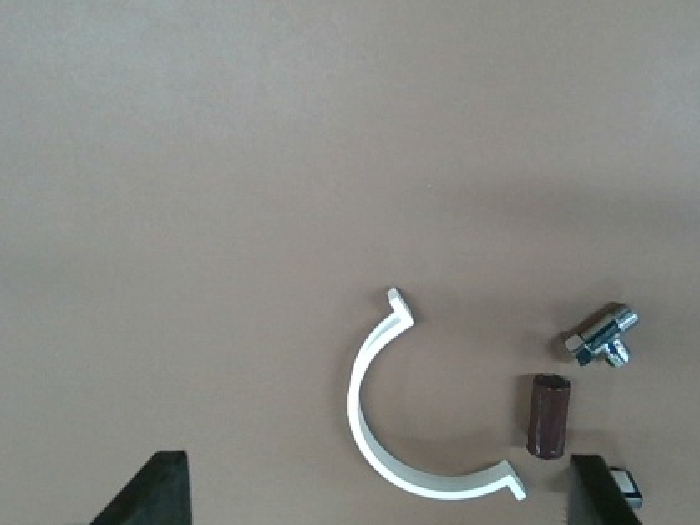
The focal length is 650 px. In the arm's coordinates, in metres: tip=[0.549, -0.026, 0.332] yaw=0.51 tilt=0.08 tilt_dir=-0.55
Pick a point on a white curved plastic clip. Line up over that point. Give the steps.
White curved plastic clip: pixel (450, 489)
Going straight down, the gripper lands at: (388, 257)
Error right in the image ≈ 0.045 m
Error up in the image ≈ -0.188 m
Image right, in the arm's axes = (cos(yaw), sin(yaw)) = (cos(0.51), sin(0.51)) = (0.873, 0.488)
Image up, in the arm's axes = (-sin(yaw), cos(yaw)) = (-0.488, 0.873)
Move = error right × image right + error up × image up = 0.045 × (0.873, 0.488) + (-0.188) × (-0.488, 0.873) = (0.131, -0.142) m
Target = tip + move = (0.549, -0.026) + (0.131, -0.142) = (0.680, -0.168) m
Distance to move = √(0.131² + (-0.142)²) = 0.193 m
Lined up already (within 0.02 m)? 0.193 ≥ 0.02, so no
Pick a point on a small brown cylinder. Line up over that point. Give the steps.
Small brown cylinder: pixel (545, 440)
Going straight down, the gripper lands at: (388, 257)
Error right in the image ≈ 0.119 m
Error up in the image ≈ -0.146 m
Image right, in the arm's axes = (cos(yaw), sin(yaw)) = (cos(0.51), sin(0.51)) = (0.873, 0.488)
Image up, in the arm's axes = (-sin(yaw), cos(yaw)) = (-0.488, 0.873)
Move = error right × image right + error up × image up = 0.119 × (0.873, 0.488) + (-0.146) × (-0.488, 0.873) = (0.175, -0.069) m
Target = tip + move = (0.549, -0.026) + (0.175, -0.069) = (0.724, -0.095) m
Distance to move = √(0.175² + (-0.069)²) = 0.188 m
Lined up already (within 0.02 m)? 0.188 ≥ 0.02, so no
